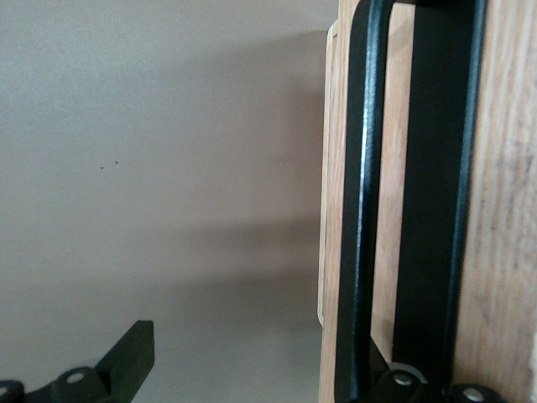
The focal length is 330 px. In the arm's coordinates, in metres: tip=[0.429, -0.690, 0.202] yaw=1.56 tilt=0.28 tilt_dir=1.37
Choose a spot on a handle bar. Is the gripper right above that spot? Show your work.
Handle bar: pixel (363, 210)
Going straight down, the gripper lands at: (209, 218)
Gap right in the picture ≈ 0.026 m
Gap up in the picture ≈ 0.062 m
Picture right, in the arm's axes = (cos(yaw), sin(yaw)) = (cos(1.56), sin(1.56)) = (0.011, 1.000)
Picture up, in the arm's axes = (-sin(yaw), cos(yaw)) = (-1.000, 0.011)
Move = gap right × picture right + gap up × picture up = 0.026 × (0.011, 1.000) + 0.062 × (-1.000, 0.011) = (-0.062, 0.027) m
Target = tip + move = (0.429, -0.690) + (-0.062, 0.027) = (0.367, -0.663) m
Length of the move = √((-0.062)² + 0.027²) = 0.068 m
Lined up (within 0.02 m)? 0.068 ≥ 0.02, so no
